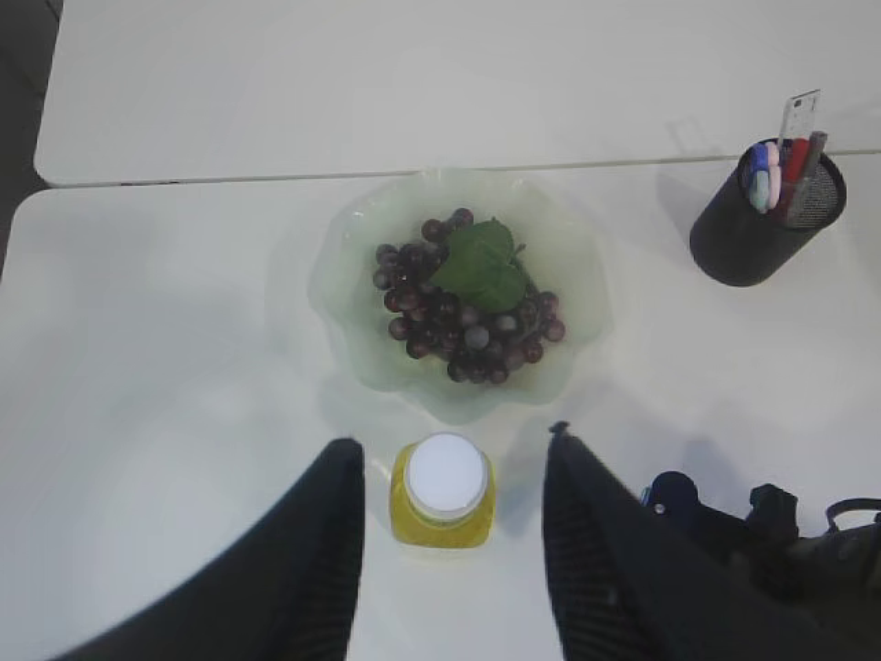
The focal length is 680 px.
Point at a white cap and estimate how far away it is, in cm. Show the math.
Location: (443, 475)
Endpoints: (426, 516), (465, 439)
Span in pixels = sqrt((465 - 426)**2 + (516 - 439)**2) = 86 px
Physical span ~ 4.0 cm
Depth = focal length * physical span / span in pixels = 680 * 4.0 / 86 = 31.6 cm
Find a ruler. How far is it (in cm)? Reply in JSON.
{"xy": [801, 112], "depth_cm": 50.8}
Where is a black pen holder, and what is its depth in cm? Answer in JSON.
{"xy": [764, 222], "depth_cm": 51.1}
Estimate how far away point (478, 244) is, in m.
0.523
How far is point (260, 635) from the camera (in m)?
0.065
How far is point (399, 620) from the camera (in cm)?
48.5
